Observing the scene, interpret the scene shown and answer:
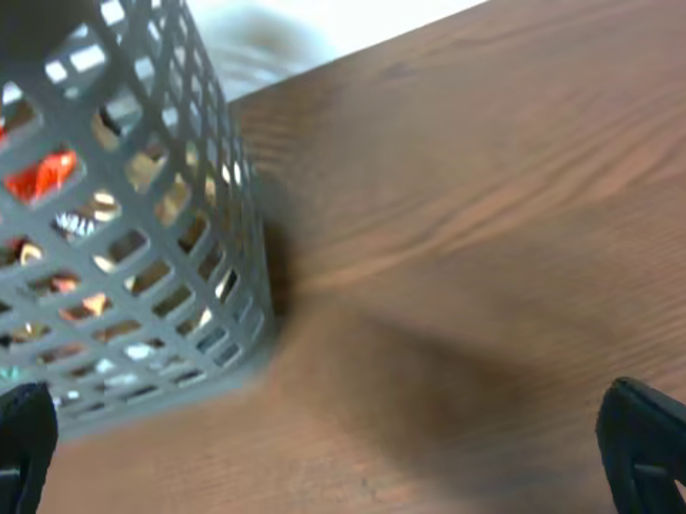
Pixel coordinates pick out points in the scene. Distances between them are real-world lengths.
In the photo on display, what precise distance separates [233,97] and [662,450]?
615 mm

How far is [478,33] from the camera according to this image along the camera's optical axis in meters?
0.532

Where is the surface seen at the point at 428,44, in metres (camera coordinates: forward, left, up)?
(0.548, -0.100, 0.251)

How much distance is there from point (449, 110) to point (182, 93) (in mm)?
303

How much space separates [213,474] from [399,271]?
190 mm

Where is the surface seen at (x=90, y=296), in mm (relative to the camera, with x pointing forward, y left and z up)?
(202, 112, -17)

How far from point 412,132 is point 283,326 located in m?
0.232

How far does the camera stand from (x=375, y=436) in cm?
28.3

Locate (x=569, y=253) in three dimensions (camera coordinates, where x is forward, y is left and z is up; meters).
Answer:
(0.323, -0.156, 0.003)

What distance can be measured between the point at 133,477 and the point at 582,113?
45.4cm

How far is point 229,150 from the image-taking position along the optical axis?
0.307 meters

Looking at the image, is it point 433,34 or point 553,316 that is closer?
point 553,316

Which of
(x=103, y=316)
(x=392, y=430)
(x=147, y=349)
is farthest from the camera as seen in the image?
(x=392, y=430)

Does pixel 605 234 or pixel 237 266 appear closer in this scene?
pixel 237 266

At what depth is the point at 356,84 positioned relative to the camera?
21.23 inches

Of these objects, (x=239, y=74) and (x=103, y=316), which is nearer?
(x=103, y=316)

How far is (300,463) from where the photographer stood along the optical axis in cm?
28.5

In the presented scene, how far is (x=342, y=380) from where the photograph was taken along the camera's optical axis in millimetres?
312

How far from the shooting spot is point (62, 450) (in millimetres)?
341

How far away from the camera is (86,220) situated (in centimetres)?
18.7

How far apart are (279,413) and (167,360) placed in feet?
0.274

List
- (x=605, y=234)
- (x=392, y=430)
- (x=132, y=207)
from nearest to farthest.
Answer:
1. (x=132, y=207)
2. (x=392, y=430)
3. (x=605, y=234)

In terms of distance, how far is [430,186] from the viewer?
401 millimetres
